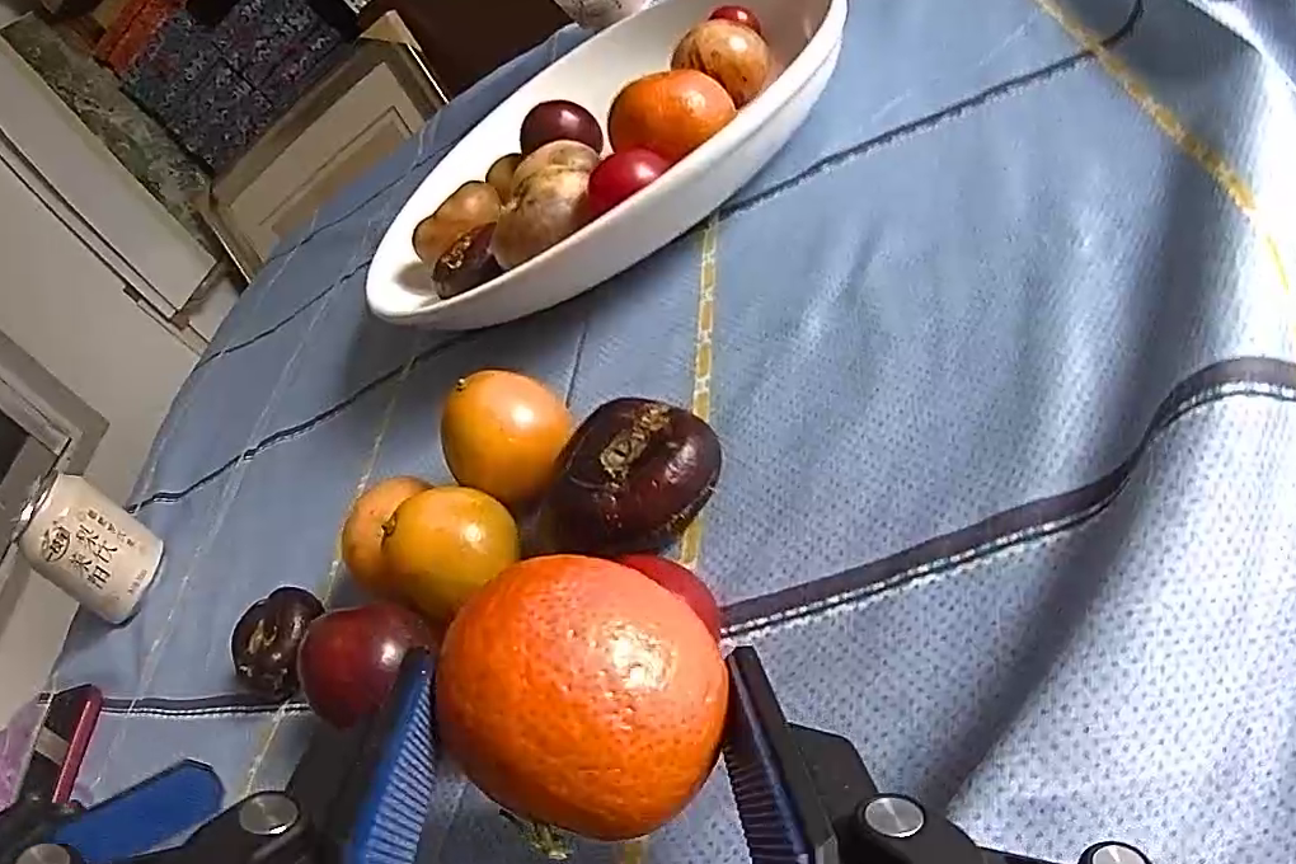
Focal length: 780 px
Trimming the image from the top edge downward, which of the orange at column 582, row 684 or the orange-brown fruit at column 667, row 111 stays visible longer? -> the orange
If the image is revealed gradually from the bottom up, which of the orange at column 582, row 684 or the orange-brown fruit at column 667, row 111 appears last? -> the orange-brown fruit
